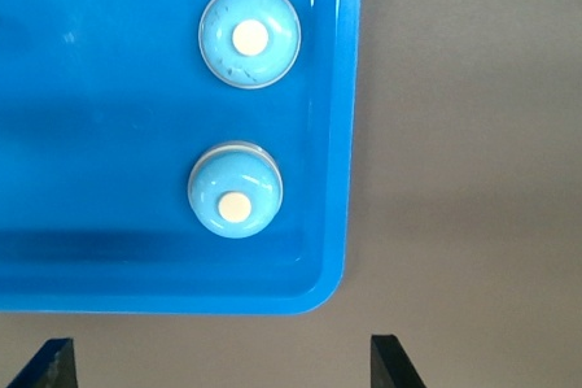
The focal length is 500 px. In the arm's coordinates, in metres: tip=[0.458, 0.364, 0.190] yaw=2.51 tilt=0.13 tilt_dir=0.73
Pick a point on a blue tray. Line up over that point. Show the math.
Blue tray: at (12, 181)
Where the gripper would land: (242, 201)
Gap right in the image ≈ -0.163 m
Gap up in the image ≈ 0.001 m
Image right, in the arm's axes = (cos(yaw), sin(yaw)) = (cos(2.51), sin(2.51)) = (-0.807, 0.590)
Image up, in the arm's axes = (-sin(yaw), cos(yaw)) = (-0.590, -0.807)
Move = gap right · image right + gap up · image up = -0.163 · (-0.807, 0.590) + 0.001 · (-0.590, -0.807) = (0.131, -0.097) m
New position = tip + move = (0.458, 0.364) + (0.131, -0.097) = (0.589, 0.267) m
Length of the move = √(0.131² + (-0.097)²) = 0.163 m
Lined up before the move (within 0.02 m)? 0.163 ≥ 0.02, so no
